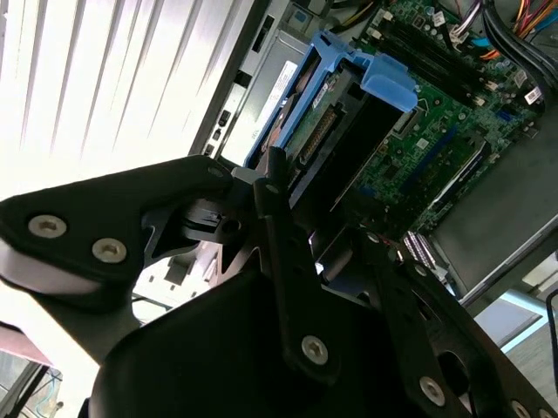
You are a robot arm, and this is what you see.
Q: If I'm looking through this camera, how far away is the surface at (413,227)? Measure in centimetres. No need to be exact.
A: The surface at (413,227) sits about 51 centimetres away.
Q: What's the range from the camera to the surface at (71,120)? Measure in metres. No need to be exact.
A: 0.46 metres or so.
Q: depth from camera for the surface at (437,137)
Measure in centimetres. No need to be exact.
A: 44 centimetres.
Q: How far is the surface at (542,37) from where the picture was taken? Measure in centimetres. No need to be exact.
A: Close to 34 centimetres.
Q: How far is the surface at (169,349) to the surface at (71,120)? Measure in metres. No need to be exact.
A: My estimate is 0.50 metres.
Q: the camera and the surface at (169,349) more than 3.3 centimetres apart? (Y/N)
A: Y
